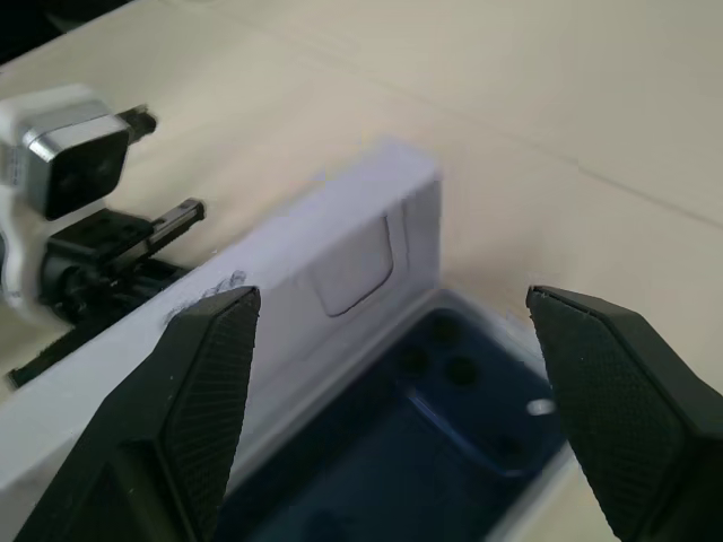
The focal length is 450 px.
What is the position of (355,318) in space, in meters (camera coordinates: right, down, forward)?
(0.000, 0.021, 0.197)

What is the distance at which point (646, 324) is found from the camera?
0.07 meters

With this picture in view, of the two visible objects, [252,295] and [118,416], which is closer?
[118,416]

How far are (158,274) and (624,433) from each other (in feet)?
0.70

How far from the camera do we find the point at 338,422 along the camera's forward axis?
19.3 cm

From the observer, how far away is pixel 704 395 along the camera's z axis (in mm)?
61

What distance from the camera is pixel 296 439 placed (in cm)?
19.2

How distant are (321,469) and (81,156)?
0.525ft

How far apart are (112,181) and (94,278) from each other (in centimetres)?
4.5

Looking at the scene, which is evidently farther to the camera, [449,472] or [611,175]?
[611,175]

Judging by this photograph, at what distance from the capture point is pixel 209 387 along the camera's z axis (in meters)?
0.07

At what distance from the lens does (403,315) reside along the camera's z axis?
216 millimetres

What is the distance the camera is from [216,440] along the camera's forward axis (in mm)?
71

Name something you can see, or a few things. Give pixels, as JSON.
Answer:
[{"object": "white box", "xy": [539, 499]}]

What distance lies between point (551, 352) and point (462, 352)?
113mm

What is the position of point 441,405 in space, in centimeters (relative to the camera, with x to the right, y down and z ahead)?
(3.6, 5.7, 18.8)

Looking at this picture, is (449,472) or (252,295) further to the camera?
(449,472)

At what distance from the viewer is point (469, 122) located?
0.995ft
